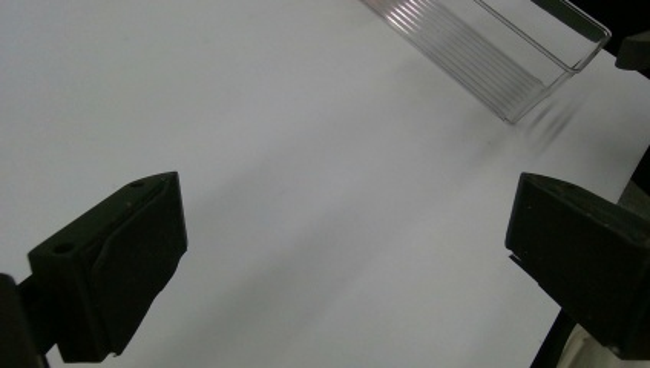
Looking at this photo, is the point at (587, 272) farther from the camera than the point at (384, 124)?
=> nope
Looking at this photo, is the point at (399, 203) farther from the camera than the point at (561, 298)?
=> yep
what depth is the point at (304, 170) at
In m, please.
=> around 0.255 meters
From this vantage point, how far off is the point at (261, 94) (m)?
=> around 0.281 meters
